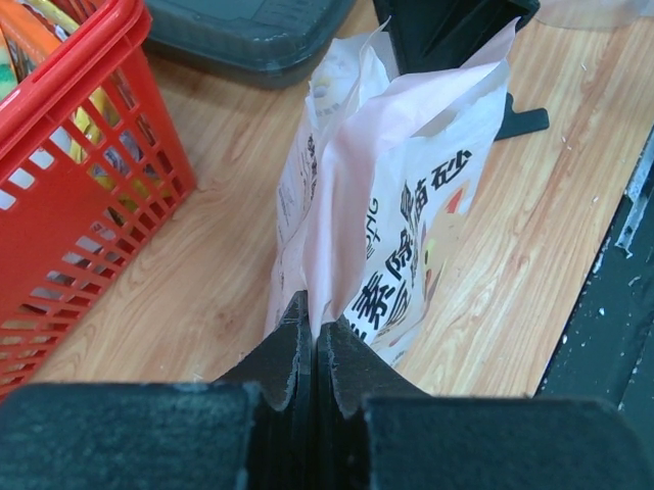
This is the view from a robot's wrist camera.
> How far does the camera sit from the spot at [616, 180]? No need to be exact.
17 in
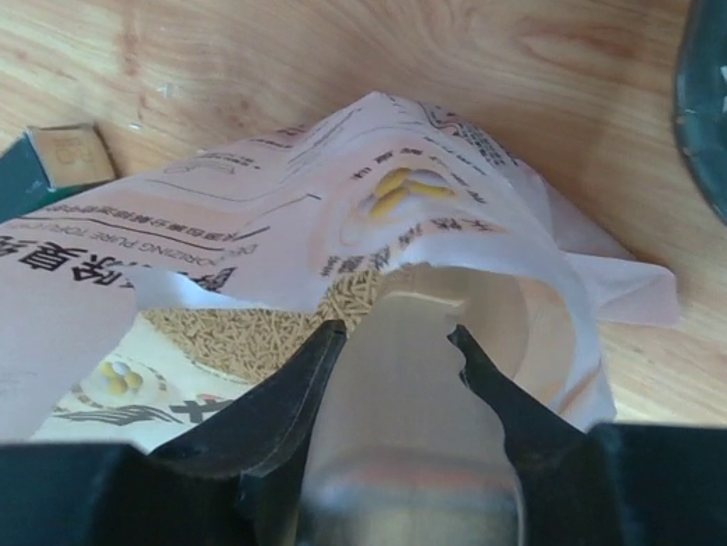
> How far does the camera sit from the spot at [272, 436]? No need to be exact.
3 in
